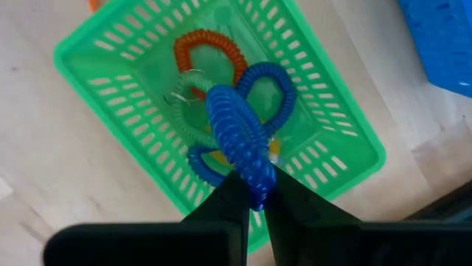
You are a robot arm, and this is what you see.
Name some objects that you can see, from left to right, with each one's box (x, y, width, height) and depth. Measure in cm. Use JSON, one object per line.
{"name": "green plastic basket", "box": [55, 0, 330, 214], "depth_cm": 15.5}
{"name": "green spiral coil wristband", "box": [171, 70, 47, 79], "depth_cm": 15.4}
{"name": "orange spiral coil wristband", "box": [173, 30, 75, 69], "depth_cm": 16.2}
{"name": "yellow plastic object", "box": [206, 125, 75, 41], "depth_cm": 18.0}
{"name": "blue plastic basket", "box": [398, 0, 74, 97], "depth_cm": 14.1}

